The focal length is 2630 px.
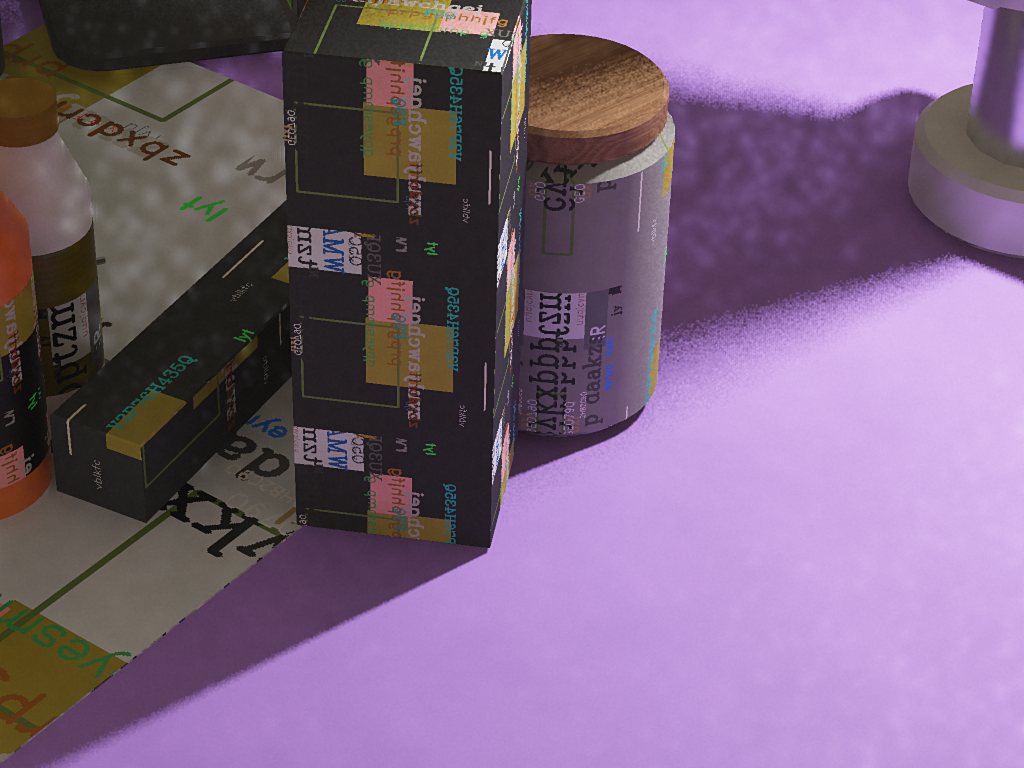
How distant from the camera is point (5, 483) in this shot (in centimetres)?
100.8

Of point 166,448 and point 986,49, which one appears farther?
point 986,49

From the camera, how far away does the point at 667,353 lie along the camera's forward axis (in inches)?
44.00

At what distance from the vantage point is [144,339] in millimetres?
1049

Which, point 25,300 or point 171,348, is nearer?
point 25,300

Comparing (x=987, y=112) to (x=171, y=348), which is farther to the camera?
(x=987, y=112)

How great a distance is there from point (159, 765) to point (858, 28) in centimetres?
61.7

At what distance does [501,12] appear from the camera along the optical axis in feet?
3.017

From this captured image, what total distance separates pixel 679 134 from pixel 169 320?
1.023ft

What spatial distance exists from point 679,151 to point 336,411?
0.327 meters

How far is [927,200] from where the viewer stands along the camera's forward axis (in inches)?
47.13

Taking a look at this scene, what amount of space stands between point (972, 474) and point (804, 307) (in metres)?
0.128

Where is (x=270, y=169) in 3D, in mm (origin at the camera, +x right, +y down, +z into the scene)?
(-112, -100, 1226)

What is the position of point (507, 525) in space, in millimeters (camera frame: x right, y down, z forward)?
(-2, 55, 1023)

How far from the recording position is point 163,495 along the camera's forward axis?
40.25 inches

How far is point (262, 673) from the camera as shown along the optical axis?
95.2cm

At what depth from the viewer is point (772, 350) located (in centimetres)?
112.1
